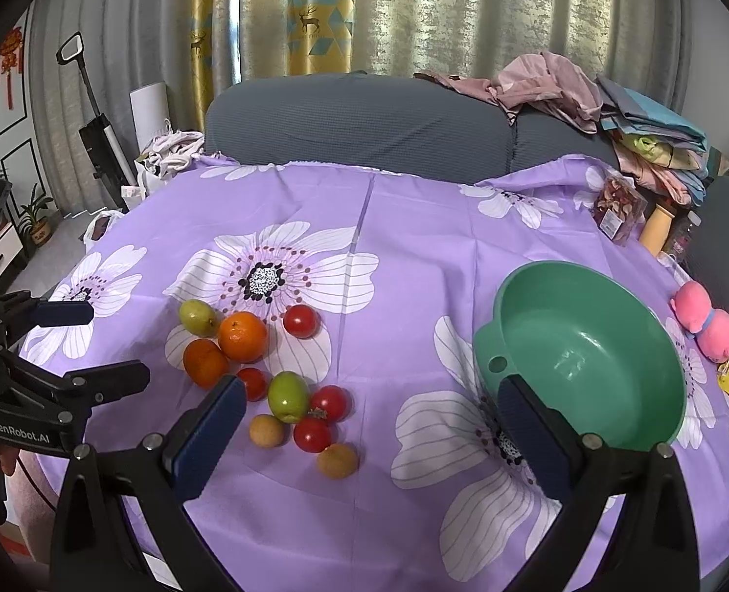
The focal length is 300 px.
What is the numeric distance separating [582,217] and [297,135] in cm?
63.8

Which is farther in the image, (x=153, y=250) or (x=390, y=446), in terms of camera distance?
(x=153, y=250)

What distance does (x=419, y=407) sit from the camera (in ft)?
0.657

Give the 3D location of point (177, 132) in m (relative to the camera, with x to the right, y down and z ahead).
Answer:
(-0.550, -0.470, 0.654)

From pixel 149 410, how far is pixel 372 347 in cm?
21.0

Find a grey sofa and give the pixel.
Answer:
(355,119)

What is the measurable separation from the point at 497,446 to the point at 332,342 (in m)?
0.169

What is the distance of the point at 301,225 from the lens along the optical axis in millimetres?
401

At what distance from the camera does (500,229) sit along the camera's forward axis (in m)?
0.419

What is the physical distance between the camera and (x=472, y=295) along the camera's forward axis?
1.056ft

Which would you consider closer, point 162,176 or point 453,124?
point 453,124

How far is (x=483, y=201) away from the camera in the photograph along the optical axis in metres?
0.494

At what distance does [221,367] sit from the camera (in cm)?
22.3

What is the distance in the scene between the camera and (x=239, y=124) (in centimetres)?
61.8

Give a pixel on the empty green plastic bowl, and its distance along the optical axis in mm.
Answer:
[585, 354], 251 mm

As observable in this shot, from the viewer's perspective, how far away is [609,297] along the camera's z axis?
0.237 m

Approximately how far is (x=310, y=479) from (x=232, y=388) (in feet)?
0.401

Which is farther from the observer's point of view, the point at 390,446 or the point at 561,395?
the point at 561,395

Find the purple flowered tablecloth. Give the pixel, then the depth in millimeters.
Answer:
(399, 226), 415 millimeters

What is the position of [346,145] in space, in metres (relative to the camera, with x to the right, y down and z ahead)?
(-0.043, -0.331, 0.605)
